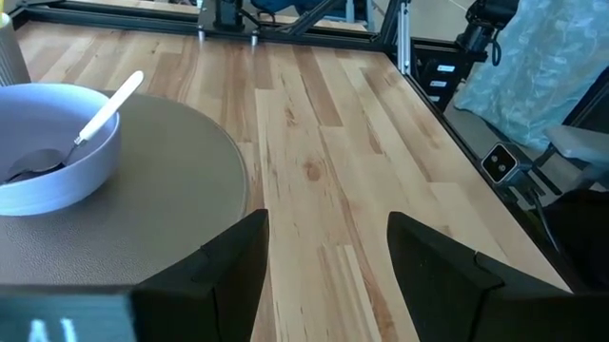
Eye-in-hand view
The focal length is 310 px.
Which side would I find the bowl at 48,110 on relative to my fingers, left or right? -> Left.
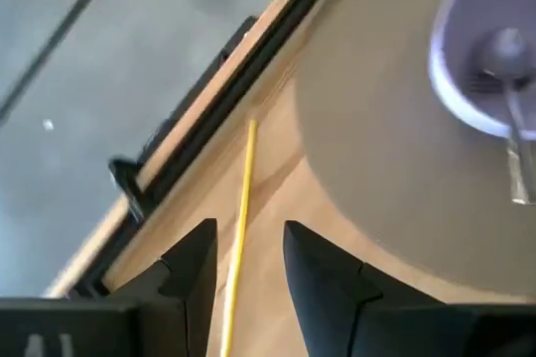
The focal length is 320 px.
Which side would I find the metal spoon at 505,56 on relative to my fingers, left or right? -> Right.
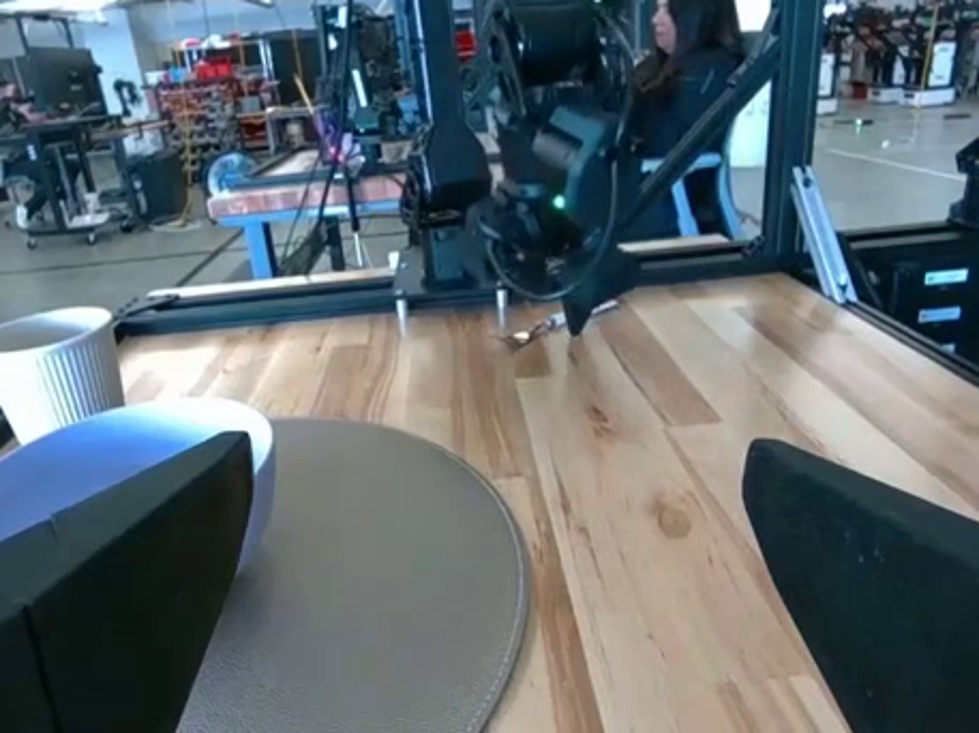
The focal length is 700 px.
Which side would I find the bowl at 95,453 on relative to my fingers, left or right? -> Left.
